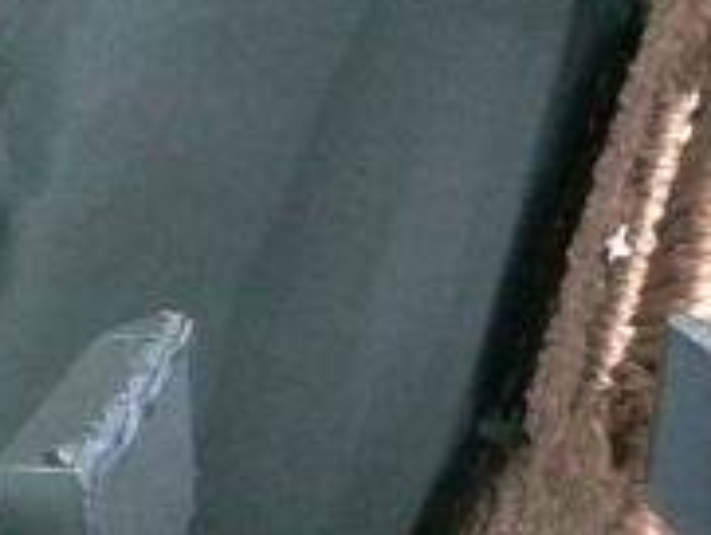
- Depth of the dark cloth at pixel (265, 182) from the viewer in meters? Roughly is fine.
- The estimated depth of the dark cloth at pixel (265, 182) from the camera is 0.22 metres.
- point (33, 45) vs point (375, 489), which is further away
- Between point (375, 489) and point (33, 45), the one that lies farther from the camera is point (33, 45).
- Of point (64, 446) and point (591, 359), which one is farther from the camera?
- Between point (64, 446) and point (591, 359), the one that lies farther from the camera is point (591, 359).
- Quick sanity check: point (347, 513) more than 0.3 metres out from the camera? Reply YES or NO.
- NO
